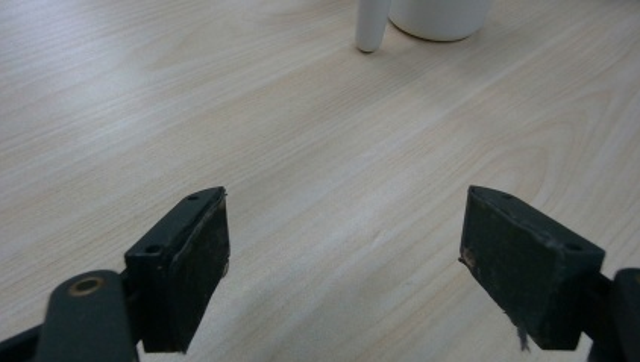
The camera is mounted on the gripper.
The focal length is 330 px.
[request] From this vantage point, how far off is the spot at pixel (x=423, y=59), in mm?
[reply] 215 mm
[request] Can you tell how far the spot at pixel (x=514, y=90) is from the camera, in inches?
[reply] 8.0 in
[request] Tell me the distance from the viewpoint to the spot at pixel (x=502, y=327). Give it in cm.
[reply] 12.2 cm
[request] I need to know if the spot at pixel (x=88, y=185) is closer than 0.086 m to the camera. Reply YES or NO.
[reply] NO
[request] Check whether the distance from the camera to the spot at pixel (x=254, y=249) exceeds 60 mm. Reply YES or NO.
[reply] YES
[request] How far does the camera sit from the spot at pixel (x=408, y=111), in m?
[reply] 0.187 m
